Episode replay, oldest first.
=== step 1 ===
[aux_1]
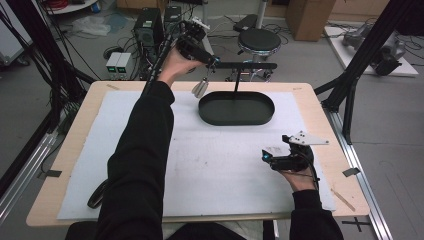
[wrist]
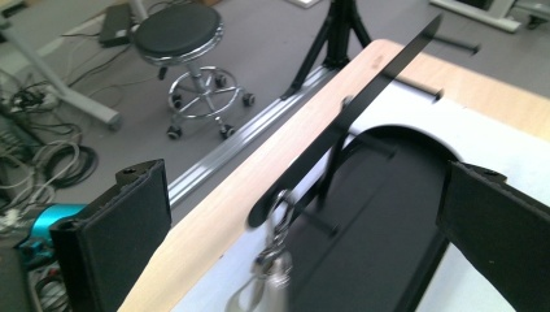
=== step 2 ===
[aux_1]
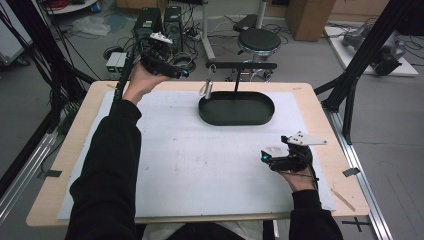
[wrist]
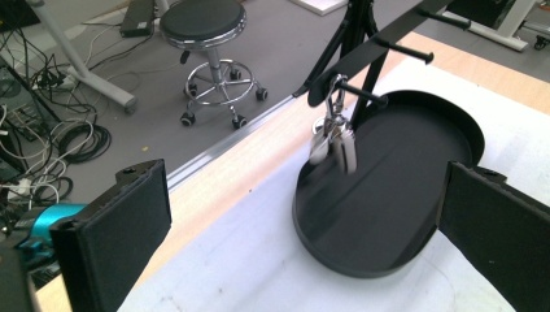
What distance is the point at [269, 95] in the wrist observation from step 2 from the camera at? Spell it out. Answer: One hundred forty-three centimetres.
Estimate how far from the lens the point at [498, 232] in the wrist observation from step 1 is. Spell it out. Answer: Seven centimetres.
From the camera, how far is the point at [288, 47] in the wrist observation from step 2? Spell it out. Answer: One hundred sixty-nine centimetres.
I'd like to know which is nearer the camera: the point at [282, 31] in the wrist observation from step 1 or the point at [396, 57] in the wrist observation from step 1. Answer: The point at [396, 57] in the wrist observation from step 1.
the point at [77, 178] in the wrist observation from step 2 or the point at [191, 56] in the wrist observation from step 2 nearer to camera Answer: The point at [77, 178] in the wrist observation from step 2.
